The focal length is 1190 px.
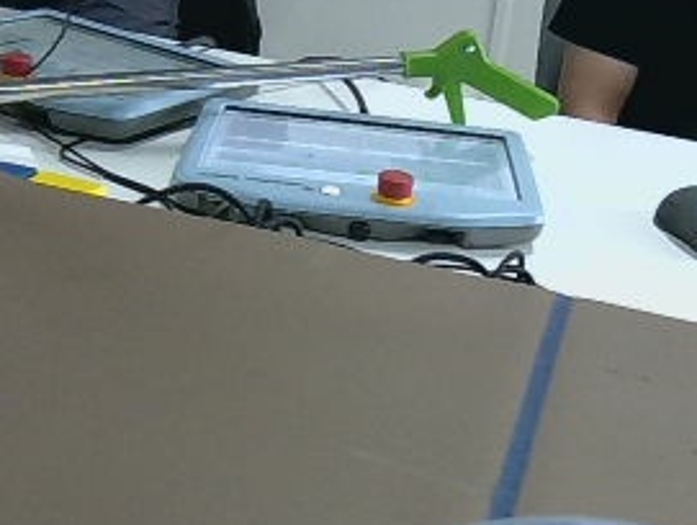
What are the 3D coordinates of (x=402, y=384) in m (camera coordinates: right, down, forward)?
(0.025, 0.056, 0.541)

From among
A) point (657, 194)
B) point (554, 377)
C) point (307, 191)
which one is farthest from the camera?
point (657, 194)

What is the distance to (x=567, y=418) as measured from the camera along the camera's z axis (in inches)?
20.84

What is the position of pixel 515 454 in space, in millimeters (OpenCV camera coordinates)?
(71, 82, 499)

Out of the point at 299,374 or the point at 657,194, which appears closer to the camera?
the point at 299,374

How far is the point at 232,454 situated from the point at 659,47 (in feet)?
3.63

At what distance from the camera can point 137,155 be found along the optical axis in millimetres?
1046

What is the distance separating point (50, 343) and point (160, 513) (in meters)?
0.13

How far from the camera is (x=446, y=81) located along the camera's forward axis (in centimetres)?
109.8

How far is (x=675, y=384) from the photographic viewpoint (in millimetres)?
567

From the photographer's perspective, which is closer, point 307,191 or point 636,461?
point 636,461

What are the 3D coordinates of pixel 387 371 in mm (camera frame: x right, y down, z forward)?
(18, 51, 552)

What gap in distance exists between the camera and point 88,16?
155.2 centimetres

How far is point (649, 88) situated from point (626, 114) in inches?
1.75

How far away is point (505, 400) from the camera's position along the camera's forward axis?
53.8 cm

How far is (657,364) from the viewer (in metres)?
0.58

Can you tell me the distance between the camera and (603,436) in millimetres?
518

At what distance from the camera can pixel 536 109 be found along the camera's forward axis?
1.13m

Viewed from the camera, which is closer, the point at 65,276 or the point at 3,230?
the point at 65,276

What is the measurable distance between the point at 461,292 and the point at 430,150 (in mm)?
440

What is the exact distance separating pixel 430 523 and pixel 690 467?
0.421 feet

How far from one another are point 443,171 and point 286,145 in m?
0.14

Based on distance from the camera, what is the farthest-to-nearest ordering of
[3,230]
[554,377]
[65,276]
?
[3,230] > [65,276] > [554,377]
